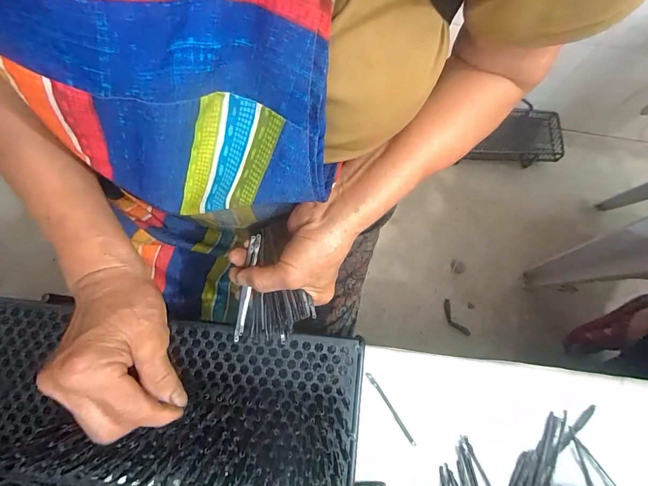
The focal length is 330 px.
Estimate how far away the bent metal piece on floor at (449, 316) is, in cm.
91.9
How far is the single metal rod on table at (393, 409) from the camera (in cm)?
36.9
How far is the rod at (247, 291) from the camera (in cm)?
30.3
